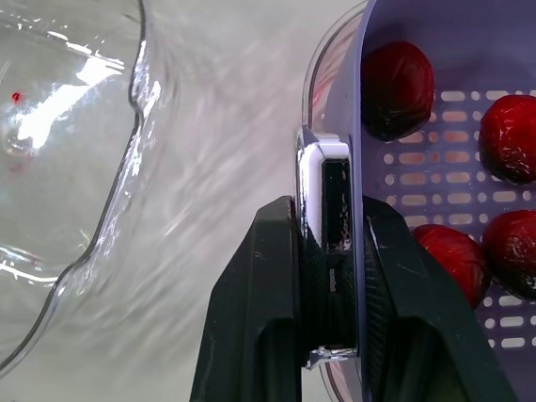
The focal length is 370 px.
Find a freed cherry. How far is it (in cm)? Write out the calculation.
Position in the image: (527, 131)
Edge pixels: (515, 183), (535, 97)
Size in pixels = √((535 - 515)² + (183 - 97)²) = 88 px
True size ≈ 3.2 cm
Depth = focal length · true size / size in pixels = 370 · 3.2 / 88 = 13.5 cm
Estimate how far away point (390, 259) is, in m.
0.065
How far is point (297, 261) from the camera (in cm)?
6.8
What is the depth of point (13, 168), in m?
0.175
